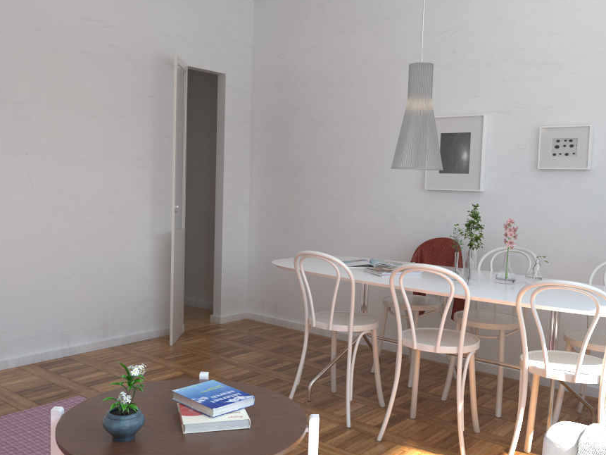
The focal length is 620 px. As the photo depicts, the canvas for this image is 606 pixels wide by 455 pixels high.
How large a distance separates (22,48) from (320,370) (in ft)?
9.51

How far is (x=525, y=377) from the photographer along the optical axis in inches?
107

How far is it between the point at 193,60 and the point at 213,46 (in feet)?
0.88

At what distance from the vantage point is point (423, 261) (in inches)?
173

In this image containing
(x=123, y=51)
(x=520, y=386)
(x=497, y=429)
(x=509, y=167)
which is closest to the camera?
(x=520, y=386)

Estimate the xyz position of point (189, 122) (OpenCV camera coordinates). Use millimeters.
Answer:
(-1137, -1048, 6253)

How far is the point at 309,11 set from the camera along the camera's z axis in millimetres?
5235

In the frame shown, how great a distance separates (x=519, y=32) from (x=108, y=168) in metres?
3.02

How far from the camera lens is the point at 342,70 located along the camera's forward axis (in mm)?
5041

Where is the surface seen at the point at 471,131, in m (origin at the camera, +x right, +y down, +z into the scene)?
(1.17, -0.66, 4.31)

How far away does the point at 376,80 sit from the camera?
4839 mm

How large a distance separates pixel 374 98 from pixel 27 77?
2486 mm

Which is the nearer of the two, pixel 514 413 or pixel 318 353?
pixel 514 413

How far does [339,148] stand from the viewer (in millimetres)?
5088

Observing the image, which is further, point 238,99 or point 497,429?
point 238,99

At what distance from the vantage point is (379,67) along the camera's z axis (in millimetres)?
4823

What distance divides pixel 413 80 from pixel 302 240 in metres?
2.21

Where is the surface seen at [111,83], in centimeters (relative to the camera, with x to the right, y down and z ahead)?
(-140, -105, 457)

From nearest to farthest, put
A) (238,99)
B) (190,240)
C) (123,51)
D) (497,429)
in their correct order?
(497,429)
(123,51)
(238,99)
(190,240)

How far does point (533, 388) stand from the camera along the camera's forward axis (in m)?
2.95

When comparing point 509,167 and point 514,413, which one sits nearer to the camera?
point 514,413

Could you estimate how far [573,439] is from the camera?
171 centimetres

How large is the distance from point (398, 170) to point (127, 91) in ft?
6.98
